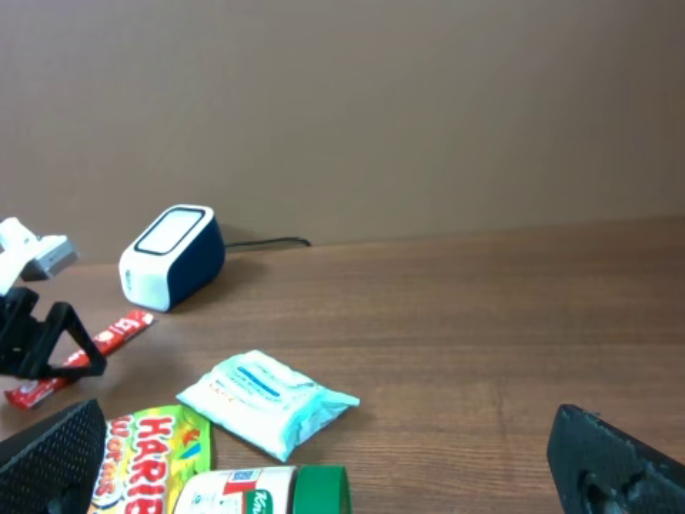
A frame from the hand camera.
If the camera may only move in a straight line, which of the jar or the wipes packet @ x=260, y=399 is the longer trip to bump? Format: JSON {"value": "the wipes packet"}
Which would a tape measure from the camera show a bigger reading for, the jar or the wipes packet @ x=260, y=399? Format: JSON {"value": "the wipes packet"}
